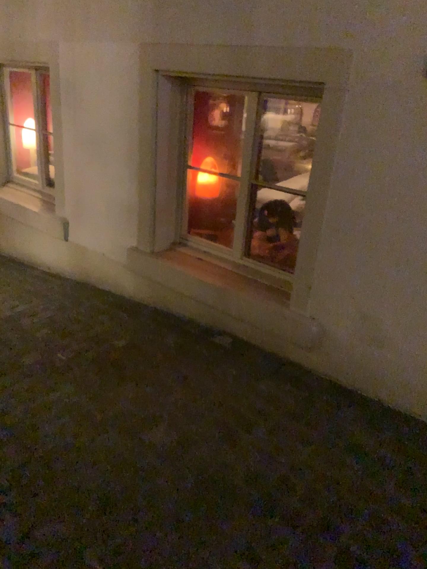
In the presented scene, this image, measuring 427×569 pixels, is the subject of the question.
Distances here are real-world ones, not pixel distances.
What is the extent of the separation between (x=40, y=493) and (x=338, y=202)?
5.30 ft

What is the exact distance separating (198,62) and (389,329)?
1.56m

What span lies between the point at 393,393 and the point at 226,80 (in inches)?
65.7

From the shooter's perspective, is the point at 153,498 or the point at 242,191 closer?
the point at 153,498

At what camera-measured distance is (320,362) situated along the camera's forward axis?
7.58ft

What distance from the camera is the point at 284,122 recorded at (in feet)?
7.81

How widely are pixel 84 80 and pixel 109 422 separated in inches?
83.0

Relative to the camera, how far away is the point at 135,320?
286 cm

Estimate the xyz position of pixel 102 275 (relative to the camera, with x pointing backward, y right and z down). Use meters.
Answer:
(-3.33, -0.77, -0.02)

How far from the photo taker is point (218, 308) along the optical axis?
265 cm

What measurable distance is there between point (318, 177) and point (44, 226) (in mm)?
2428

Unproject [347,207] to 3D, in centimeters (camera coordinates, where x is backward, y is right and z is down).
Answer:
(-204, 58, -31)

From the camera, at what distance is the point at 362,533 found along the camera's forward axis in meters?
1.50

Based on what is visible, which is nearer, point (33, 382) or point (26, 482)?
point (26, 482)

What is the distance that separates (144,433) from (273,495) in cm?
57

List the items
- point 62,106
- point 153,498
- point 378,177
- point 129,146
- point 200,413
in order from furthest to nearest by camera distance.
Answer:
point 62,106, point 129,146, point 200,413, point 378,177, point 153,498

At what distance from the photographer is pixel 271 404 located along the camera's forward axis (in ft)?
6.90

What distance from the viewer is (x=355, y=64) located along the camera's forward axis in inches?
73.0

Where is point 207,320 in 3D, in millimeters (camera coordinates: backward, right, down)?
(-2744, -34, 242)

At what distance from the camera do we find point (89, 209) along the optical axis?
326cm

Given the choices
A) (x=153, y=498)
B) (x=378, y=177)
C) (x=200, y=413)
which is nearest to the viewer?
(x=153, y=498)

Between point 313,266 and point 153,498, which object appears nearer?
point 153,498

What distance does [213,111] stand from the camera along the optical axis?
105 inches
